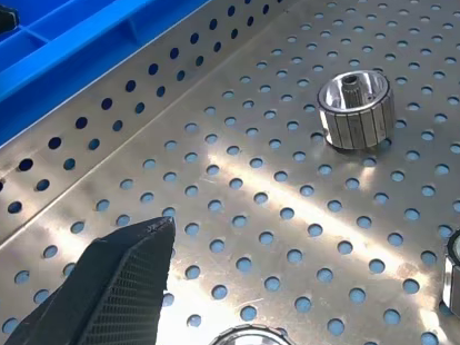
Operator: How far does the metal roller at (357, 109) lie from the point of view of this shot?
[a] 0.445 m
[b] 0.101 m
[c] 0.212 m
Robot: [c]
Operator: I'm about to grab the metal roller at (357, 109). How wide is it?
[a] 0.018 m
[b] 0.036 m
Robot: [b]
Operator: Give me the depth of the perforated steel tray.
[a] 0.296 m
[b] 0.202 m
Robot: [b]
